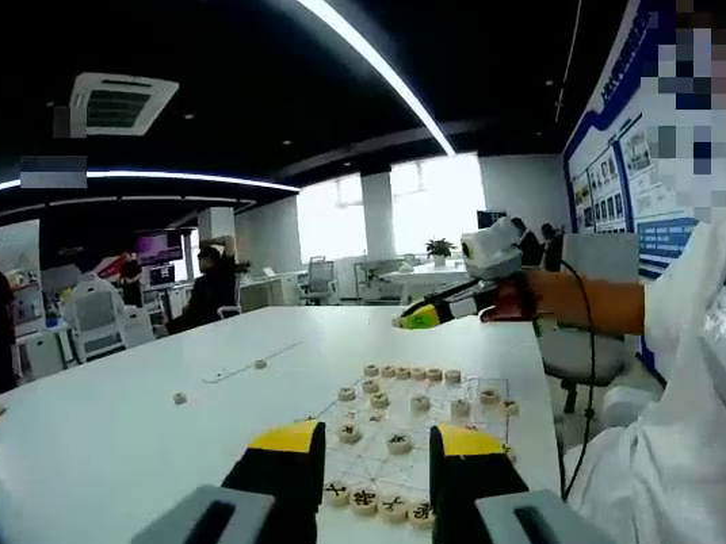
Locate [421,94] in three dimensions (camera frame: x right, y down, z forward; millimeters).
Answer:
(686, -2154, 2912)

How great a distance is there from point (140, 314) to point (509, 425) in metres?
3.243

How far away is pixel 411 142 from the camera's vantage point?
446.3 centimetres

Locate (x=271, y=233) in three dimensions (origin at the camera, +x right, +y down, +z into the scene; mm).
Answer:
(-2147, -929, 6485)

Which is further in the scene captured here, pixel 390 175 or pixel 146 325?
pixel 390 175

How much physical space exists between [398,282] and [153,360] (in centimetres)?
214.7

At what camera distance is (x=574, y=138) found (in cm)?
285.7

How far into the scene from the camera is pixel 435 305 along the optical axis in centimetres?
35.8

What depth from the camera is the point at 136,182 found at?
11.804 ft

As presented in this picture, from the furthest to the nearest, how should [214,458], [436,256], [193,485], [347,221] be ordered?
[347,221]
[436,256]
[214,458]
[193,485]

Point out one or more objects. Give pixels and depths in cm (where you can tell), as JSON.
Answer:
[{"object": "plant", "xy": [439, 249], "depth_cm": 337.2}, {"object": "air vent", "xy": [118, 103]}, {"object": "bright windows", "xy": [436, 200]}]

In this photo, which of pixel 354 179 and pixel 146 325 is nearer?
pixel 146 325

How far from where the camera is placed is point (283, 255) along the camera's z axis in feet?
20.815

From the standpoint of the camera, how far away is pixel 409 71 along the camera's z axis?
244.4 centimetres

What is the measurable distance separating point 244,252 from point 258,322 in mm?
6347

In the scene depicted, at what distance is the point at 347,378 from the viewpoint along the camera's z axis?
1.575 feet

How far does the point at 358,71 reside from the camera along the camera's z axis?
2.461 metres

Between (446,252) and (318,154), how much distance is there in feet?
9.397
